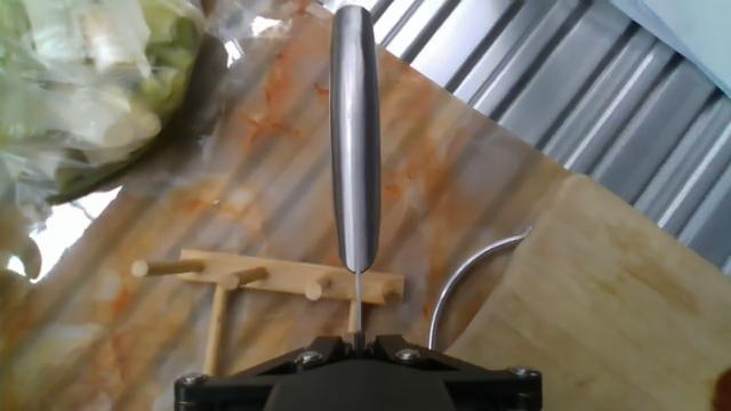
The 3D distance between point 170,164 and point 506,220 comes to 247mm.
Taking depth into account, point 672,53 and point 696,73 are 23mm apart.
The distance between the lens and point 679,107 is 386mm.
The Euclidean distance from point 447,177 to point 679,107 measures 182mm.
